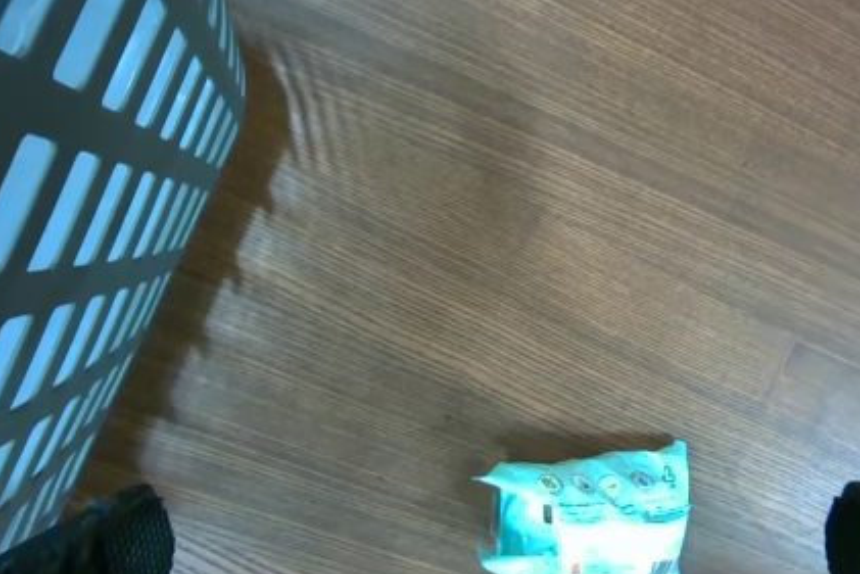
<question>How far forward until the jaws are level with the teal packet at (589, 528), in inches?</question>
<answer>around 6.3 inches</answer>
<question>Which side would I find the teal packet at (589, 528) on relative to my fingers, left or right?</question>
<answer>right</answer>
